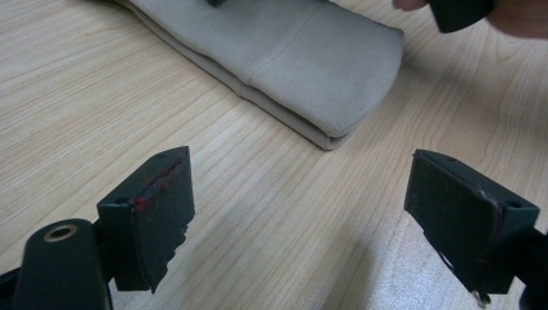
distance from camera to the spot at pixel (7, 93) (centimetres) = 15.0
camera depth of the spot at pixel (308, 242) (centimetres) = 11.3
foreground pick, the spot at pixel (414, 255) vs the spot at pixel (184, 70) = spot at pixel (414, 255)
distance camera to the spot at pixel (390, 226) (centimetres) = 11.9
